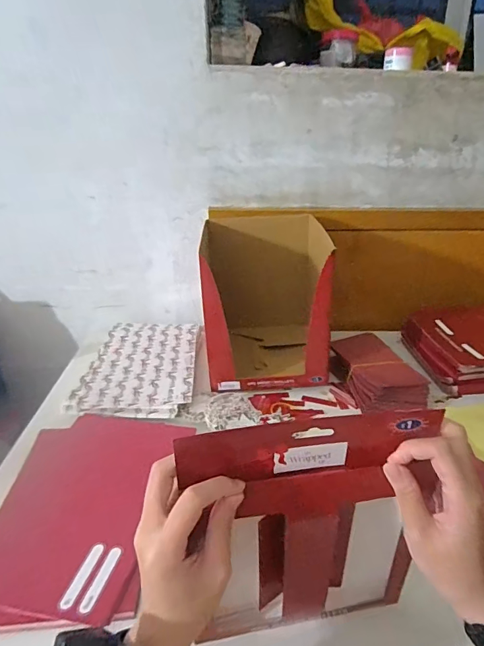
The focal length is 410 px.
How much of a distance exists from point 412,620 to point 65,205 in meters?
0.819

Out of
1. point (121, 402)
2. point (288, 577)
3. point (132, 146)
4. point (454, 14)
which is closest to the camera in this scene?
point (288, 577)

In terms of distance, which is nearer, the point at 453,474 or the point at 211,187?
the point at 453,474

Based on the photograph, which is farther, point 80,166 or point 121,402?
point 80,166

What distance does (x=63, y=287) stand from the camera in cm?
88.4

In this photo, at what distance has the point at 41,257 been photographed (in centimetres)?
85.5

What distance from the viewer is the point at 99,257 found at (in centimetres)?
86.0

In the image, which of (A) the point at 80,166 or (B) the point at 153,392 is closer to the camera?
(B) the point at 153,392

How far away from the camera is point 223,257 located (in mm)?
840

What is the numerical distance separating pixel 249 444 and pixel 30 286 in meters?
0.756

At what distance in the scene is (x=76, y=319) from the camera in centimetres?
91.5

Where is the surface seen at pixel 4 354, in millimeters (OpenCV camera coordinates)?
(-528, 70, 963)

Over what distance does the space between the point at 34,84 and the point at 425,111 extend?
68.8 centimetres

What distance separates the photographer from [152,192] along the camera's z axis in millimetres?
808

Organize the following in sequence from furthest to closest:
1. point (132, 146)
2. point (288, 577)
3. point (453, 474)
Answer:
point (132, 146) → point (288, 577) → point (453, 474)

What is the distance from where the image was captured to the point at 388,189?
0.799 m

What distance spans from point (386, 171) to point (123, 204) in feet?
1.684

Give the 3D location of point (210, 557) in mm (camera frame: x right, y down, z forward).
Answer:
(-20, 154, 278)

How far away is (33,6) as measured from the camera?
66.1 cm

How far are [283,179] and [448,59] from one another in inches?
26.55

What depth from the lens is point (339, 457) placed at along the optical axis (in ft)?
1.013

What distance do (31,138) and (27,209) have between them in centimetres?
13.2

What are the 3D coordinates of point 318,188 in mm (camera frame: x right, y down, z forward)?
(147, -258, 782)
